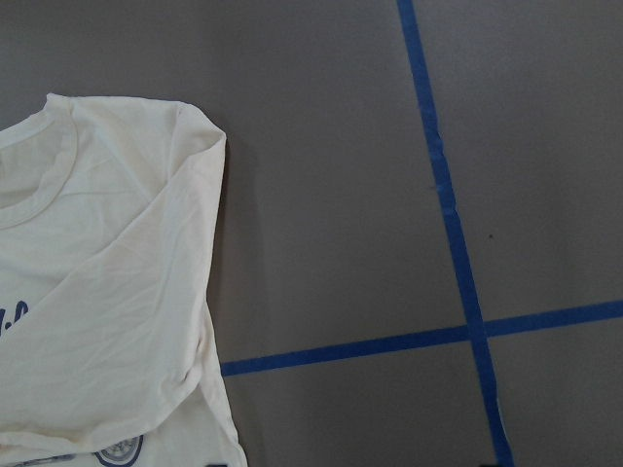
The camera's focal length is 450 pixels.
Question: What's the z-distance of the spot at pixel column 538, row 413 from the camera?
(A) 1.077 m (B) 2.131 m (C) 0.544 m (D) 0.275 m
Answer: D

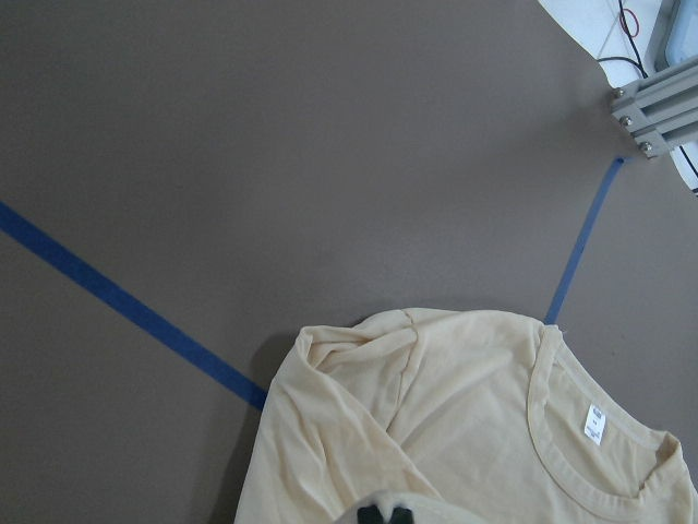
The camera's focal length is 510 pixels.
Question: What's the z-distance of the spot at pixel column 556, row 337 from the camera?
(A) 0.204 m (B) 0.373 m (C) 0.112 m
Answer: B

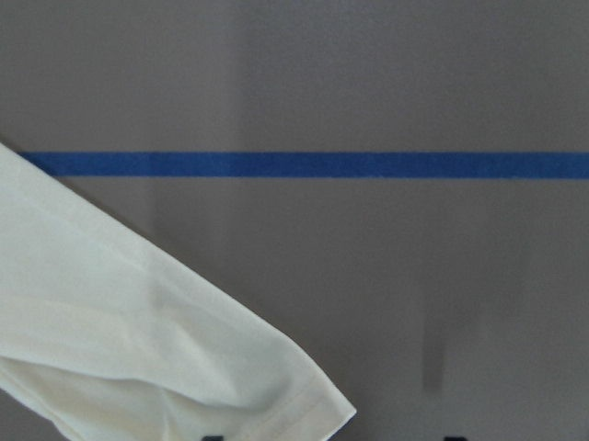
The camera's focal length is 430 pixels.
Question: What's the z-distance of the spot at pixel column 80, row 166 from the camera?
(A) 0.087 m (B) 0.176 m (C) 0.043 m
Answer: B

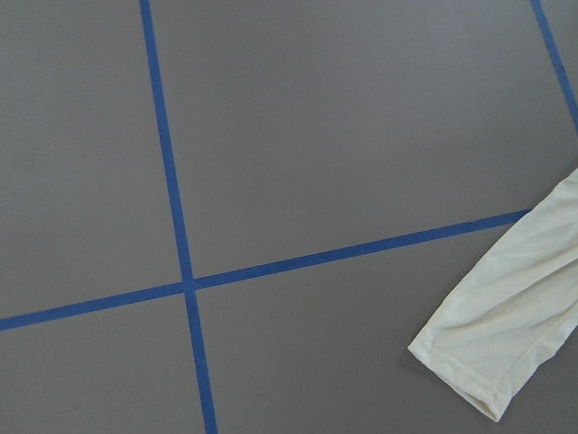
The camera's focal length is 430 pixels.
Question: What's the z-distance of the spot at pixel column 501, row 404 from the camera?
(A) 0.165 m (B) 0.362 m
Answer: B

